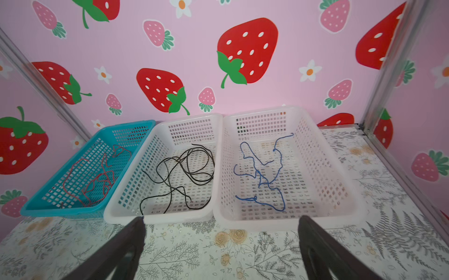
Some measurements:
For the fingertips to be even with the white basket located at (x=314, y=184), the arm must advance 23.3 centimeters.
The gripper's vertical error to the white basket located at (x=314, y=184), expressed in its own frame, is 18.7 centimeters down.
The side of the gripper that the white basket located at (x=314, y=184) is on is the right.
